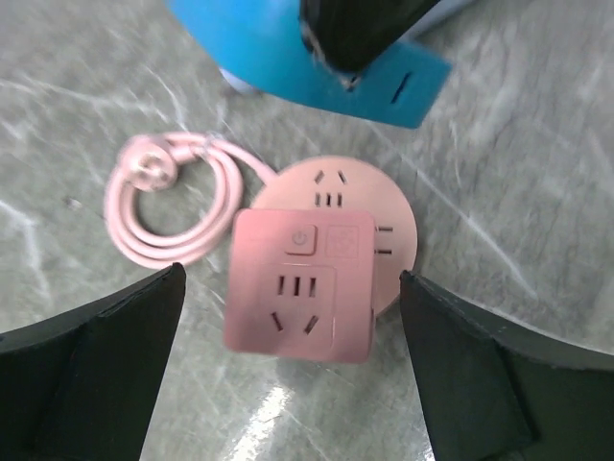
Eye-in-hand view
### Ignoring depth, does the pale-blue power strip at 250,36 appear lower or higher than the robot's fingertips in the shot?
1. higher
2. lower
1. higher

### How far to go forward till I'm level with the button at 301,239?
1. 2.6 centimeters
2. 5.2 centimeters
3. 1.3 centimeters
3. 1.3 centimeters

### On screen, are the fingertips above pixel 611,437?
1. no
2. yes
2. yes

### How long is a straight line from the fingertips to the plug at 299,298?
0.9 centimeters.

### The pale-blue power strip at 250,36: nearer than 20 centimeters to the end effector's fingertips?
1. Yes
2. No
1. Yes

